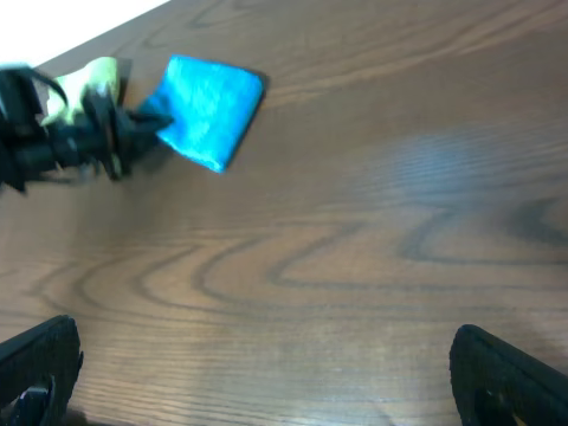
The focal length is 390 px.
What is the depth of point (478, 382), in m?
0.08
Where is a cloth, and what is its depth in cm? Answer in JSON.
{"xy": [207, 95], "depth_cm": 50.5}
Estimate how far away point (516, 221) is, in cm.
32.2
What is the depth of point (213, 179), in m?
0.50
